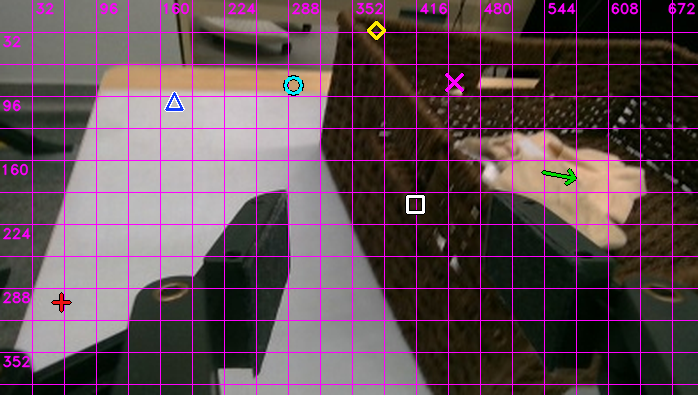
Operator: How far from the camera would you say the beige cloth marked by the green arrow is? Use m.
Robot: approx. 0.346 meters
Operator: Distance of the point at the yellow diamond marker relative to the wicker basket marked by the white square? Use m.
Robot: approx. 0.165 meters
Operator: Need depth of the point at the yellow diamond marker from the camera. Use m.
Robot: approx. 0.311 meters
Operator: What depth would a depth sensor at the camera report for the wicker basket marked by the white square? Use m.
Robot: approx. 0.223 meters
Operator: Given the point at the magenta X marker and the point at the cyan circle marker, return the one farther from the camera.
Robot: the point at the cyan circle marker
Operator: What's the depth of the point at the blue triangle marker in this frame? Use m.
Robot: approx. 0.393 meters
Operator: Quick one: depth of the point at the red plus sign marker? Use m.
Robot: approx. 0.226 meters
